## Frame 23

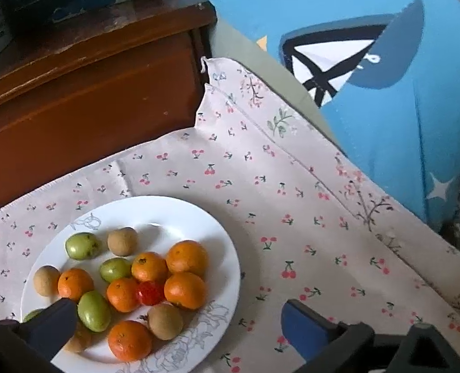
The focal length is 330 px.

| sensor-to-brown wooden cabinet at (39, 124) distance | 35cm |
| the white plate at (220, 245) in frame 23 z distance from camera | 29cm |
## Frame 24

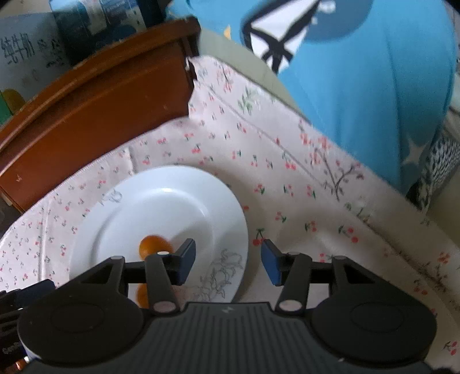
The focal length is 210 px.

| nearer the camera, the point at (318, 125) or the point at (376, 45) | the point at (376, 45) |
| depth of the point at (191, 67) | 29cm |
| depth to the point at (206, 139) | 30cm |
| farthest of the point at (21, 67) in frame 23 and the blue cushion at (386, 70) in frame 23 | the point at (21, 67) in frame 23 |
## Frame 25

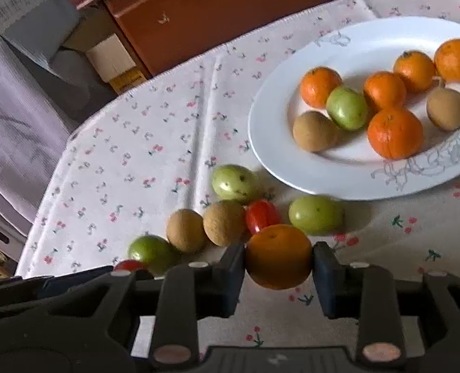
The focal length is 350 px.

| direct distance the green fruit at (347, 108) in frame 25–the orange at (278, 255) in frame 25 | 13cm |
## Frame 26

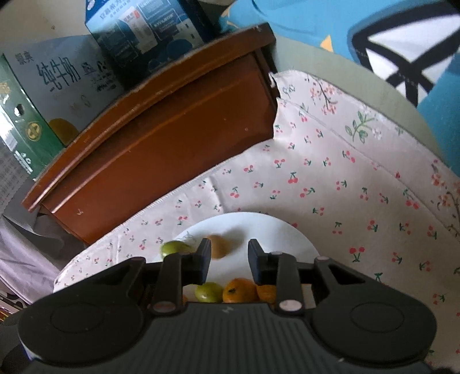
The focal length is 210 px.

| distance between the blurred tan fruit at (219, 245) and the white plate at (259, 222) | 5cm |
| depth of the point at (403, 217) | 13cm |
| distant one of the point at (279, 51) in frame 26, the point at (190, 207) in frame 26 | the point at (190, 207) in frame 26 |
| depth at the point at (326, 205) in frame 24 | 16cm |
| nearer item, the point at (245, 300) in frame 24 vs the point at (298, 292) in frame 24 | the point at (298, 292) in frame 24 |
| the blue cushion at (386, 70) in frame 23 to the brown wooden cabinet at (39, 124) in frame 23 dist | 36cm |
